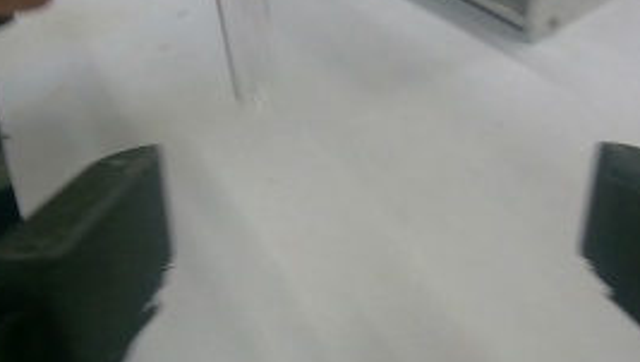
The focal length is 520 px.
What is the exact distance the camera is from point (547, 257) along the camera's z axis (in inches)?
7.68

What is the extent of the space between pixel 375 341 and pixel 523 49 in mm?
190

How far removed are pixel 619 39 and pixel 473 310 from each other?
0.623ft

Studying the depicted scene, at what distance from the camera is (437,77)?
10.95 inches

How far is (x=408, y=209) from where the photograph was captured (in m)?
0.221

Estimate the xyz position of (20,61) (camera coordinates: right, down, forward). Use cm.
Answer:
(-19.8, -7.9, 35.0)

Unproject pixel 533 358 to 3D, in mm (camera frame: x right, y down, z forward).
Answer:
(71, 59, 171)

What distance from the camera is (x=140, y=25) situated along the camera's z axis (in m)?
0.361

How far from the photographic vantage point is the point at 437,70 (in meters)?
0.282

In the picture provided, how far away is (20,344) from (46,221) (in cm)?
1.7

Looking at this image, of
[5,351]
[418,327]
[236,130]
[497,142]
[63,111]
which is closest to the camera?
[5,351]

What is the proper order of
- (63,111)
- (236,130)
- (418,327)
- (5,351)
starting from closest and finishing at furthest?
(5,351)
(418,327)
(236,130)
(63,111)

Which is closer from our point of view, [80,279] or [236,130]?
[80,279]

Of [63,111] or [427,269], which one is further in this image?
[63,111]

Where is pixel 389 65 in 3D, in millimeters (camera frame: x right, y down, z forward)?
(39, -65, 291)

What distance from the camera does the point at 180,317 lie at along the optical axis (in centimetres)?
20.1

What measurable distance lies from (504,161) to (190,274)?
14.4 centimetres

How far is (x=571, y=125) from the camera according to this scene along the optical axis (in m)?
0.240

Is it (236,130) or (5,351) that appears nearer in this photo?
(5,351)

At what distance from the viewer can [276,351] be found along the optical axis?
7.34 inches

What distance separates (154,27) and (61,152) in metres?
0.120

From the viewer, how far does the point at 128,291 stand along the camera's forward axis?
0.271 ft

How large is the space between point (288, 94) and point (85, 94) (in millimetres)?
125
